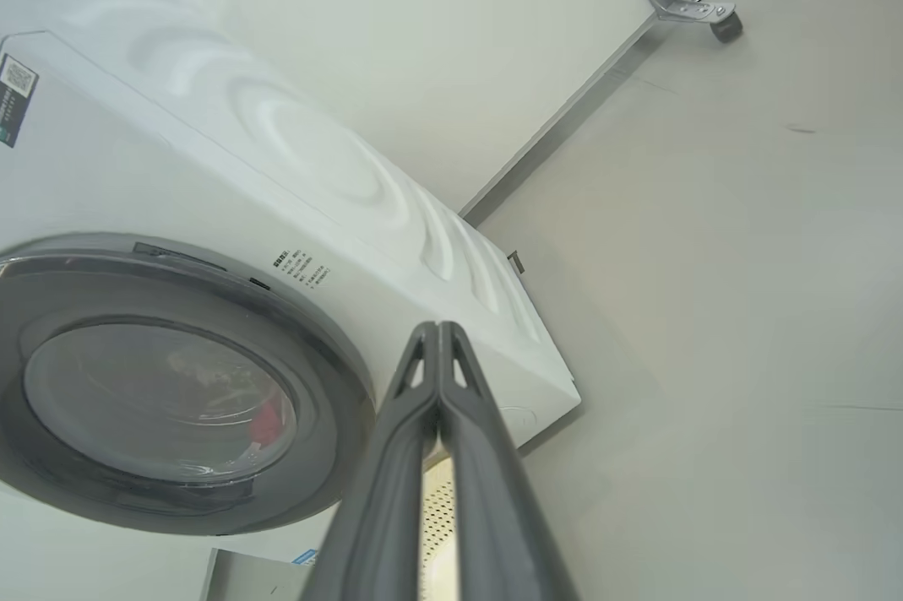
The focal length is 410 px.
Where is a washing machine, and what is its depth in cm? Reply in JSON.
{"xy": [176, 264], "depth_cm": 35.3}
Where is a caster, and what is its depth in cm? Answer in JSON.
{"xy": [729, 28], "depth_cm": 68.0}
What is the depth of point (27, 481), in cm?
48.2
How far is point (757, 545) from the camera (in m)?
0.367
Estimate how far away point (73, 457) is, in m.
0.505
